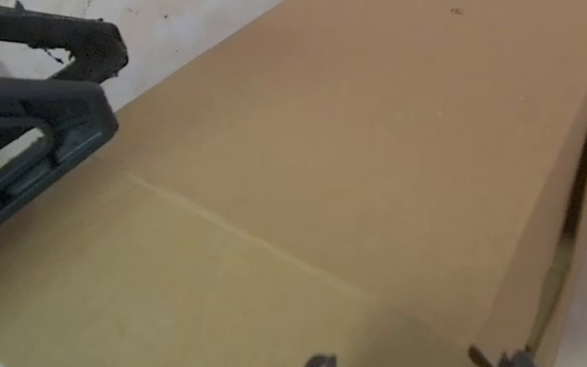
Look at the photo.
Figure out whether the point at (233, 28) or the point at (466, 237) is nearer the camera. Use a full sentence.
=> In the comparison between the point at (466, 237) and the point at (233, 28), the closer to the camera is the point at (466, 237).
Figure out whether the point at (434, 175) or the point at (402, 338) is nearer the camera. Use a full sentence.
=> In the comparison between the point at (402, 338) and the point at (434, 175), the closer to the camera is the point at (402, 338).
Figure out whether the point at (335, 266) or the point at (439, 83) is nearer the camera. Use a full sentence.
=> In the comparison between the point at (439, 83) and the point at (335, 266), the closer to the camera is the point at (335, 266).
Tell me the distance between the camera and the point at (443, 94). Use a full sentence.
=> The photo places the point at (443, 94) at a depth of 160 mm.
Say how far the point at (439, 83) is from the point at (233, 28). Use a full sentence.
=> The vector from the point at (439, 83) to the point at (233, 28) has a length of 227 mm.
